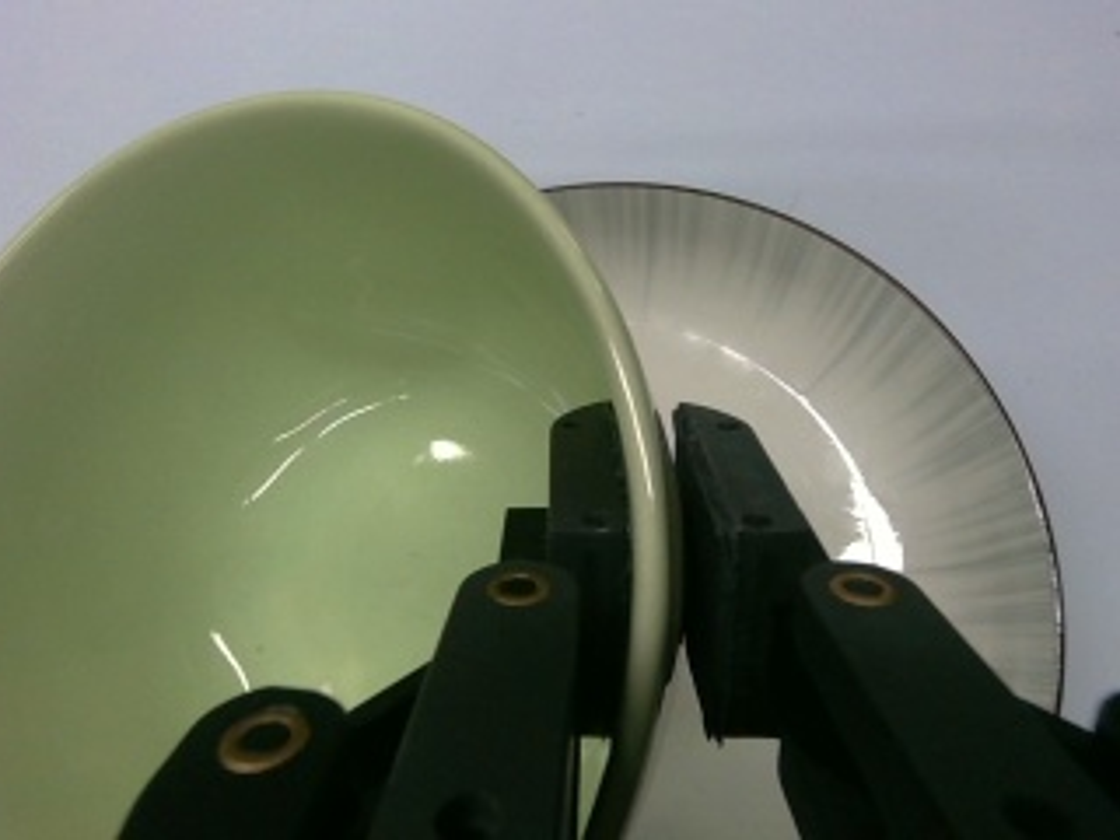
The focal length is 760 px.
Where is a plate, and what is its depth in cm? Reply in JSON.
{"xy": [785, 337], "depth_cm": 17.9}
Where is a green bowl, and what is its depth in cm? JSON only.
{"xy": [264, 358], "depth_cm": 12.1}
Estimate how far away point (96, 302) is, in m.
0.103
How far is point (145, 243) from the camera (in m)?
0.101
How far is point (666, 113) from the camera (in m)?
0.227
